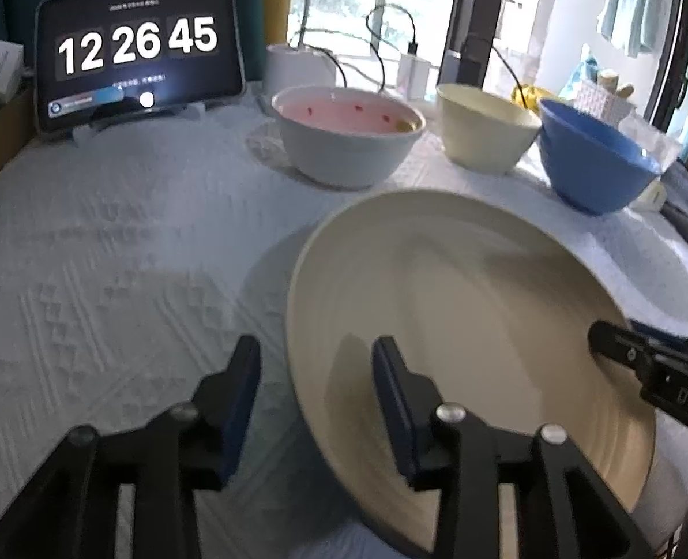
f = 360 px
- distance camera to the tablet located at (140, 53): 28.1 centimetres.
- the point at (413, 387) z distance from camera: 9.2 centimetres.
- the point at (187, 210) z-depth: 21.9 centimetres.
- the point at (66, 63) depth value: 23.6 centimetres.
- the point at (311, 471)–the tablet located at (140, 53) distance: 41.4 centimetres.
- camera range to the point at (260, 468): 12.1 centimetres.
- spatial distance the point at (604, 150) to the point at (187, 210): 34.7 centimetres.
